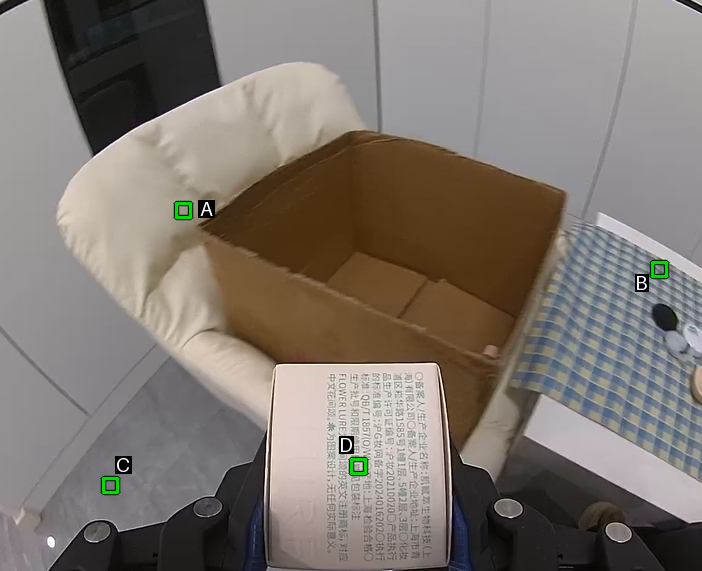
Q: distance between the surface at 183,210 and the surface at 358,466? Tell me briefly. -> Straight-line distance, the surface at 183,210 to the surface at 358,466: 0.45m.
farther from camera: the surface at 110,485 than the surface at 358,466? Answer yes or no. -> yes
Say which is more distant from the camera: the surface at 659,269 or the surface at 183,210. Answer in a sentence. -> Between the surface at 183,210 and the surface at 659,269, the one that lies farther from the camera is the surface at 659,269.
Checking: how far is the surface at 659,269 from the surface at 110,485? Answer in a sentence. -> A string stretched from the surface at 659,269 to the surface at 110,485 would measure 1.35m.
